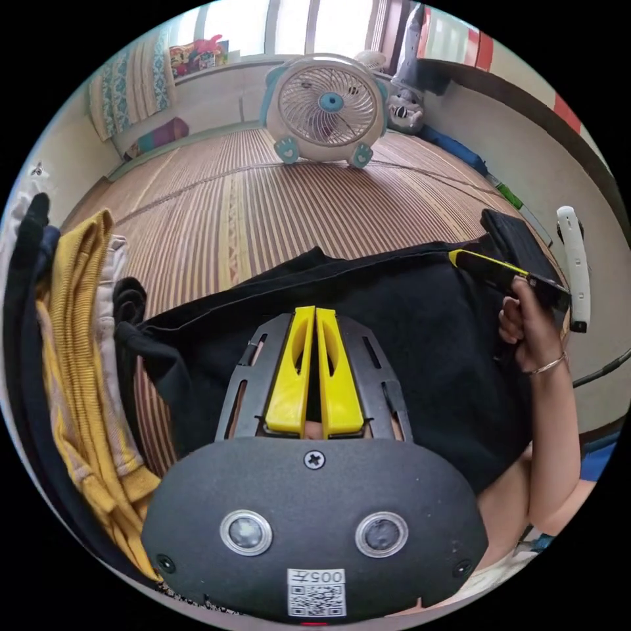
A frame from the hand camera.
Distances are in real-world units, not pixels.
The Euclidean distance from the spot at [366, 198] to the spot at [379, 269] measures 7.8in.
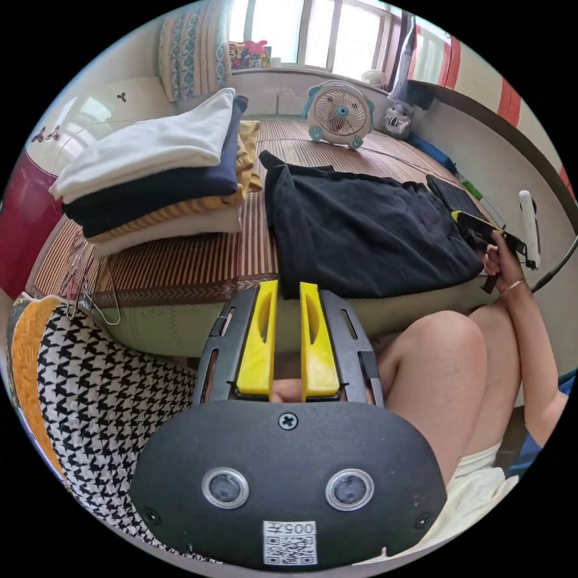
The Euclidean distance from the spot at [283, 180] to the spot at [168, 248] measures 10.8in.
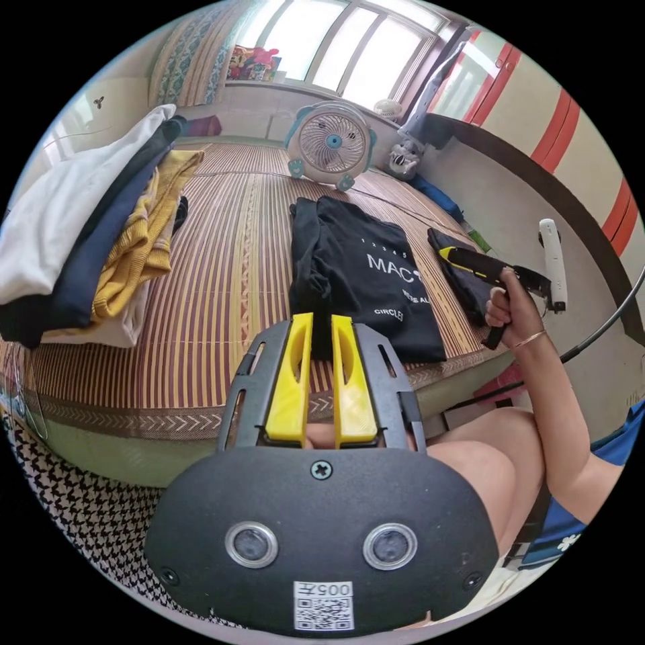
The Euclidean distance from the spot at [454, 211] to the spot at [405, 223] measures 38.0in.
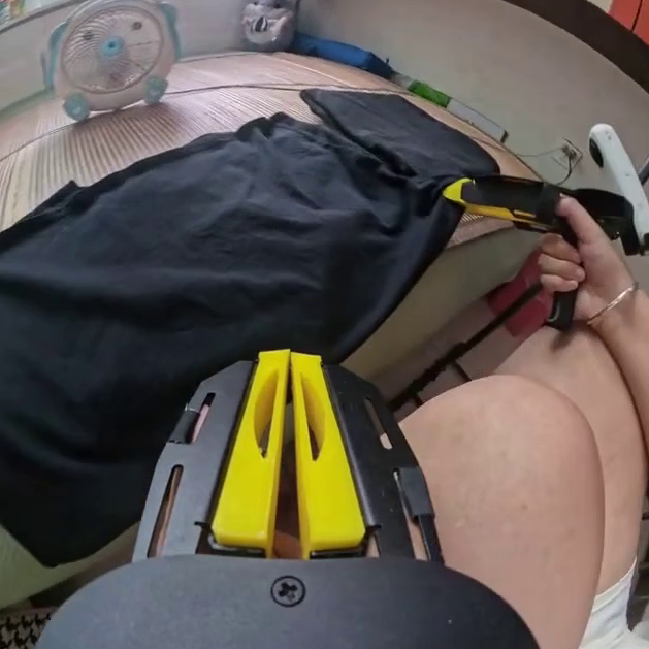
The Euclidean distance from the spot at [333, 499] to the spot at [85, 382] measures 8.8in.
